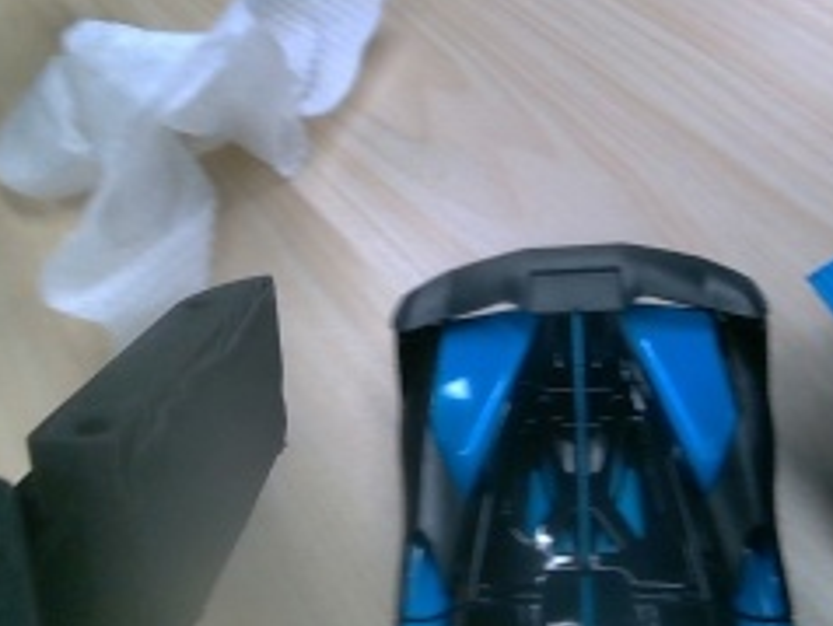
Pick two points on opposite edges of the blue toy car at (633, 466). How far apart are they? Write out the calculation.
Actual size: about 6.1 cm
Edges: (404, 466), (771, 466)
Size in pixels = 771 - 404 = 367 px
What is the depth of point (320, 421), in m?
0.169
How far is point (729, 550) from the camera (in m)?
0.117
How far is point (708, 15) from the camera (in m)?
0.232
